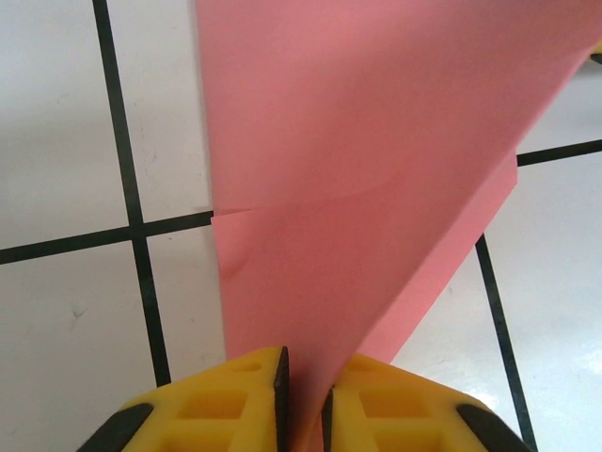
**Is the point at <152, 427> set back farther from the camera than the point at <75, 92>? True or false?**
False.

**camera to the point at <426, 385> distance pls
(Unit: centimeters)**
That's 7.1 cm.

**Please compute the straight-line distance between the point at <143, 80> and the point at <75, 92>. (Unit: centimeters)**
Somewhere around 1.9 cm.

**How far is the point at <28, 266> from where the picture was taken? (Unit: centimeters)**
10.0 cm or so.

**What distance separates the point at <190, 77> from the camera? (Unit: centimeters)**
11.0 cm from the camera.

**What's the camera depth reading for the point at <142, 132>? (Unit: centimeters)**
About 10.7 cm from the camera.

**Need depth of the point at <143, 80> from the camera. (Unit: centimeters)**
10.9 cm.

